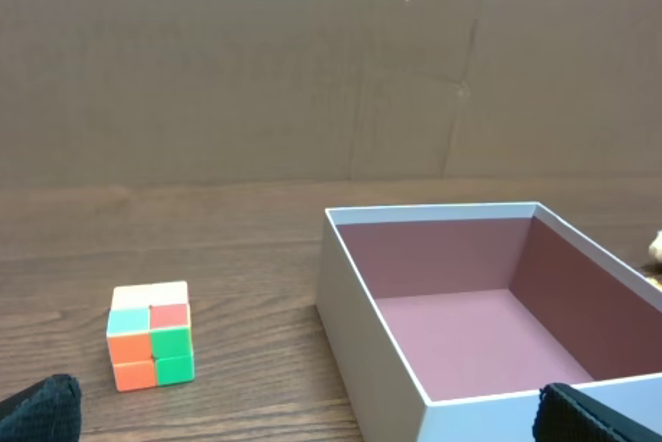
Input: If the box at x=479, y=305 stays put, which way does the cube at x=147, y=334 go to reach it, right or left?
Output: right
Input: if the fingers only open to 9 cm, is the cube at x=147, y=334 narrow enough for them?
Output: yes
Input: Which way, closer to the camera or farther from it, must the box at x=479, y=305 be carried to arrive at the cube at x=147, y=334?
Output: closer
